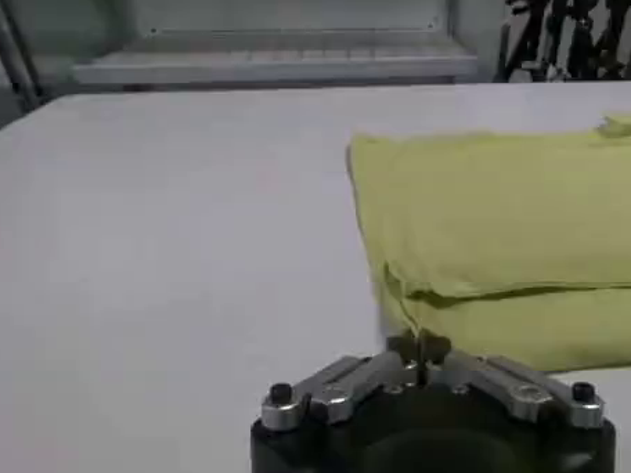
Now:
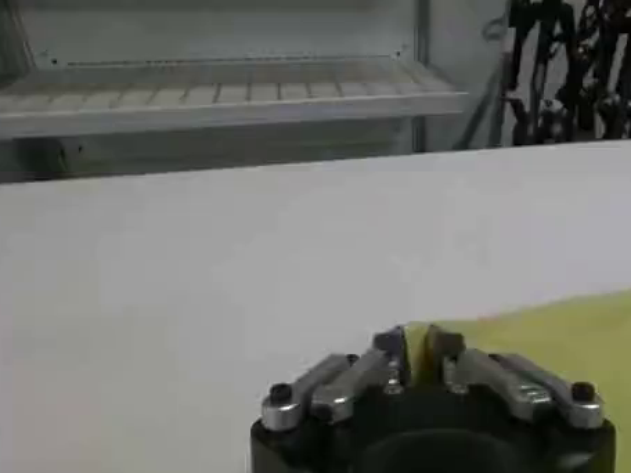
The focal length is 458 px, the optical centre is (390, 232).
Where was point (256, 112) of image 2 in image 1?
[305, 69]
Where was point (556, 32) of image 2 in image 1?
[569, 6]
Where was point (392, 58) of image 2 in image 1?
[423, 30]
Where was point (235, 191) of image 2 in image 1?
[280, 100]
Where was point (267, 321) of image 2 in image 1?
[289, 150]
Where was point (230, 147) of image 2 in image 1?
hidden
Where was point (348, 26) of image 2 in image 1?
[387, 2]
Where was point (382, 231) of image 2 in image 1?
[366, 120]
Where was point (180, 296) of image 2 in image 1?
[245, 140]
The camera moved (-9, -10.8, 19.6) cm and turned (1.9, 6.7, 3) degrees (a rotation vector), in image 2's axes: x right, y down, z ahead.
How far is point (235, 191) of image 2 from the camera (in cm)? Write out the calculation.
Match in image 1: (280, 100)
Lens distortion: small
Without the rotation = (280, 100) rotated by (-1.9, -6.7, -3) degrees = (216, 119)
Parallax in y = 119 - 191 = -72 px
Pixels from centre = 119 - 232 = -113 px
Depth = (focal length * move down - pixels from centre * move ahead) / parallax = (458 * (-10.8) - (-113) * 19.6) / (-72) = (-4946.4 - (-2214.8)) / (-72) = -2731.6 / (-72) = 37.9 cm
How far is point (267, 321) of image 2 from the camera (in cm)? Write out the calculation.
Match in image 1: (289, 150)
Lens distortion: small
Without the rotation = (289, 150) rotated by (-1.9, -6.7, -3) degrees = (228, 170)
Parallax in y = 170 - 321 = -151 px
Pixels from centre = 170 - 232 = -62 px
Depth = (focal length * move down - pixels from centre * move ahead) / parallax = (458 * (-10.8) - (-62) * 19.6) / (-151) = (-4946.4 - (-1215.2)) / (-151) = -3731.2 / (-151) = 24.7 cm
